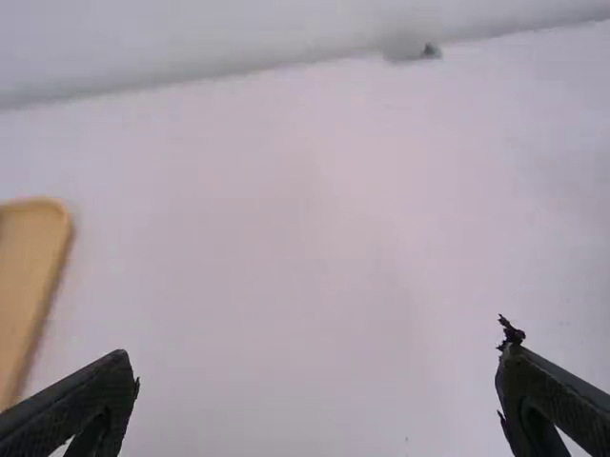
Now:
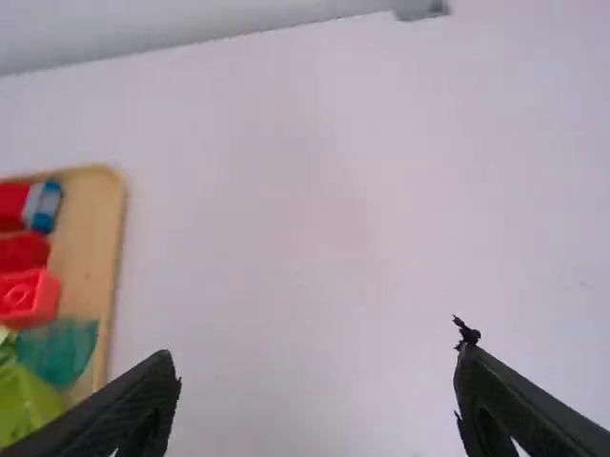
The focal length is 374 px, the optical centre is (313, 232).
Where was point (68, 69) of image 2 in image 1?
[36, 108]
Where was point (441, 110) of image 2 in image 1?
[441, 142]
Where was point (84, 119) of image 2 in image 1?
[41, 153]
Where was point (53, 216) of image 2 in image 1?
out of view
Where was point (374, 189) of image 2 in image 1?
[369, 223]
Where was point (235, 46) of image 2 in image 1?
[218, 86]
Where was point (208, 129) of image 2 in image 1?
[179, 161]
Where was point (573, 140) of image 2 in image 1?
[594, 169]
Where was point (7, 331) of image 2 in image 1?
out of view
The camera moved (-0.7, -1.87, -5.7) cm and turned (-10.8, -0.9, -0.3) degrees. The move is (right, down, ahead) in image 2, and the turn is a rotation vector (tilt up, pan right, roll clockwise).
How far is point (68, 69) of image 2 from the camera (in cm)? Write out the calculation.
Match in image 1: (36, 108)
Lens distortion: small
Corrected for the turn = (36, 108) rotated by (10.8, 0.9, 0.3) degrees = (23, 24)
Disparity in x = 23 - 68 = -45 px
Pixels from centre = 23 - 313 = -290 px
Depth = (focal length * move right - pixels from centre * move ahead) / disparity = (374 * (-0.7) - (-290) * (-5.7)) / (-45) = (-261.8 - 1653) / (-45) = -1914.8 / (-45) = 42.6 cm
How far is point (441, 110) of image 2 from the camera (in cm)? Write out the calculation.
Match in image 1: (441, 142)
Lens distortion: small
Corrected for the turn = (441, 142) rotated by (10.8, 0.9, 0.3) degrees = (457, 63)
Disparity in y = 63 - 110 = -47 px
Pixels from centre = 63 - 232 = -169 px
Depth = (focal length * move down - pixels from centre * move ahead) / disparity = (374 * (-1.87) - (-169) * (-5.7)) / (-47) = (-699.38 - 963.3) / (-47) = -1662.68 / (-47) = 35.4 cm
